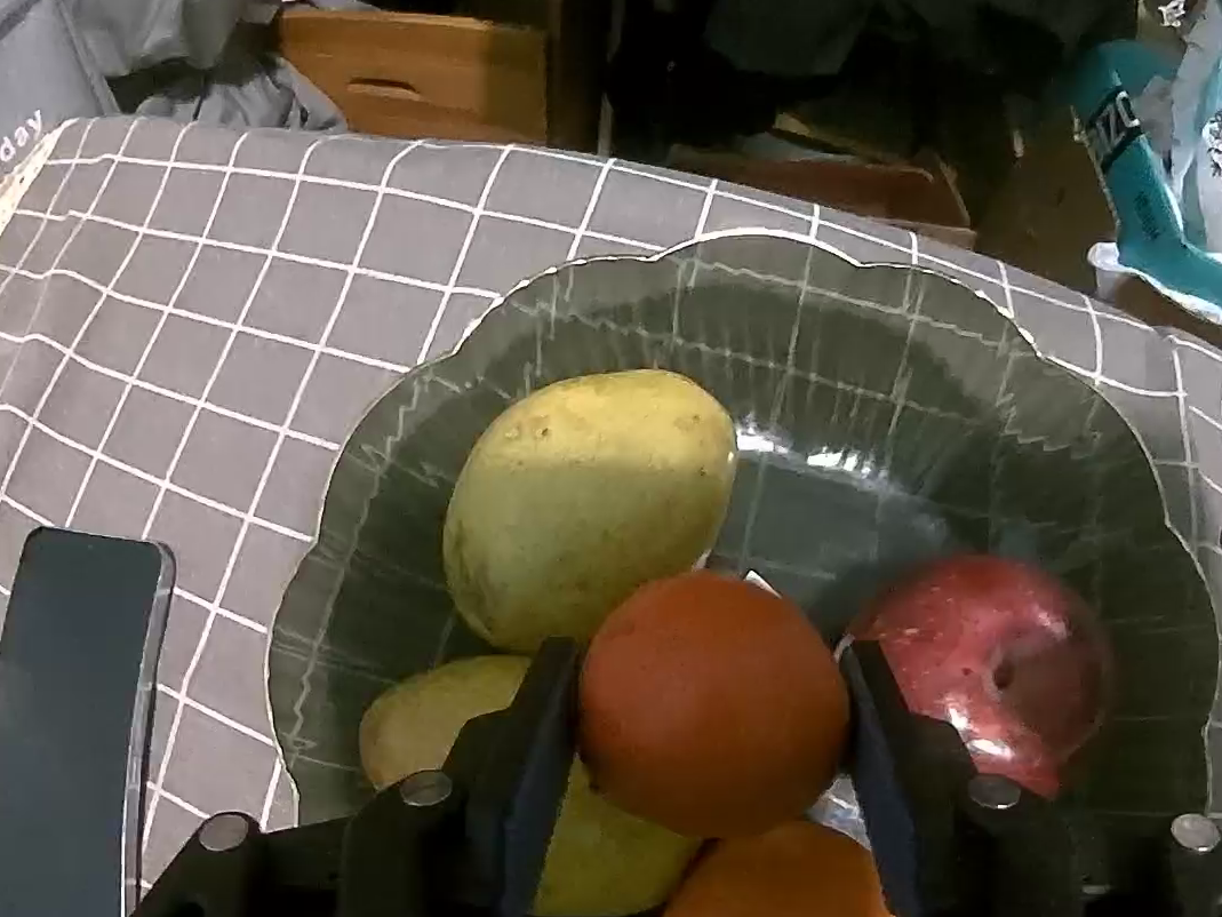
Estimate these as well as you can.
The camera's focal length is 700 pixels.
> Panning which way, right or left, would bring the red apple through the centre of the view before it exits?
right
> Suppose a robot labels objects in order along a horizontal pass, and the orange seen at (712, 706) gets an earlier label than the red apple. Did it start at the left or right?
left
